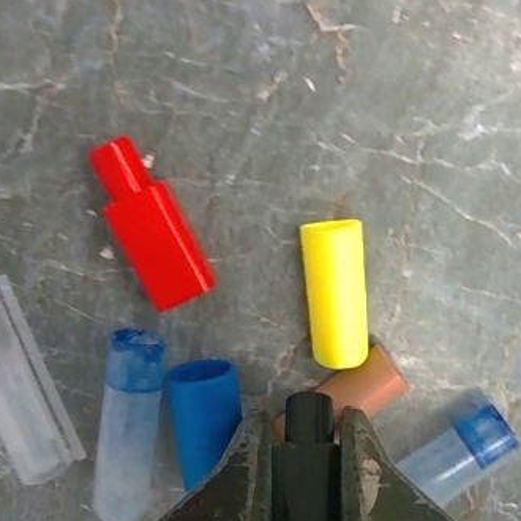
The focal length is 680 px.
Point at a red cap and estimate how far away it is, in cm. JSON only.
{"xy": [152, 229], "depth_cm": 13.2}
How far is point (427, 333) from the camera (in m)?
0.156
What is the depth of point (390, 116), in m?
0.141
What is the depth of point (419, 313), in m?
0.155
